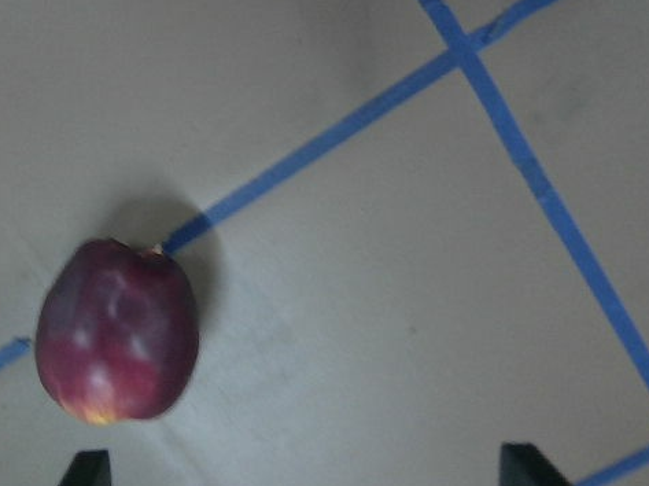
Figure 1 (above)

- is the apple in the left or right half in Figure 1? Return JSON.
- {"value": "left"}
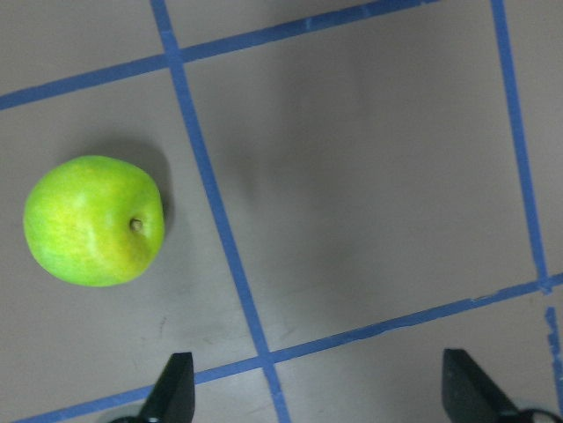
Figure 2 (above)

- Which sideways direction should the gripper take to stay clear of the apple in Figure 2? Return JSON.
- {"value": "right"}
